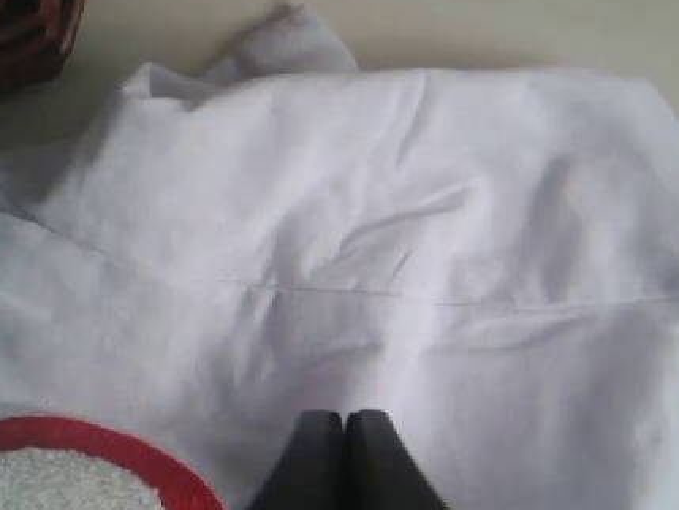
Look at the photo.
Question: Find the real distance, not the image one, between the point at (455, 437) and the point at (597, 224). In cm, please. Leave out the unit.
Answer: 7.5

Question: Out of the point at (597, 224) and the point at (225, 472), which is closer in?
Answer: point at (225, 472)

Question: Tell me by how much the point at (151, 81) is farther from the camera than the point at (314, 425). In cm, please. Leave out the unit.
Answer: 9.9

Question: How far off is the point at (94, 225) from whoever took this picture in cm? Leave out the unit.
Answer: 19.8

